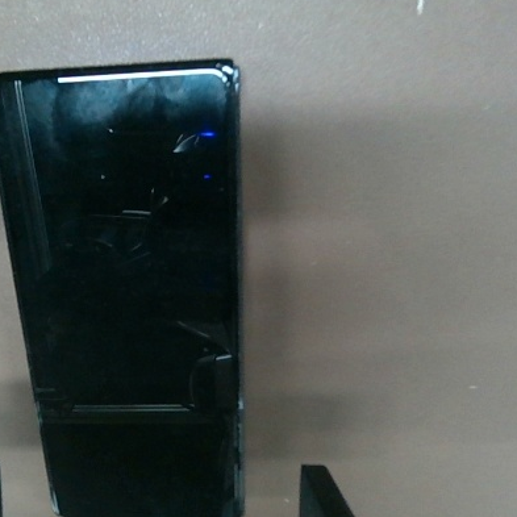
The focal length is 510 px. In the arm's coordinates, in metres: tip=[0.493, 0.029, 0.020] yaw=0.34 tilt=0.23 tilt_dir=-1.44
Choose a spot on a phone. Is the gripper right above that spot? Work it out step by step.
Phone: pixel (116, 157)
Where the gripper would land: (158, 453)
Offset right in the image ≈ -0.009 m
Offset up in the image ≈ 0.099 m
Image right, in the arm's axes = (cos(yaw), sin(yaw)) = (cos(0.34), sin(0.34)) = (0.943, 0.333)
Image up, in the arm's axes = (-sin(yaw), cos(yaw)) = (-0.333, 0.943)
Move = offset right × image right + offset up × image up = -0.009 × (0.943, 0.333) + 0.099 × (-0.333, 0.943) = (-0.041, 0.090) m
Goal = tip + move = (0.493, 0.029) + (-0.041, 0.090) = (0.452, 0.119) m
Distance to move = √((-0.041)² + 0.090²) = 0.099 m
Lined up (within 0.02 m)? 0.099 ≥ 0.02, so no
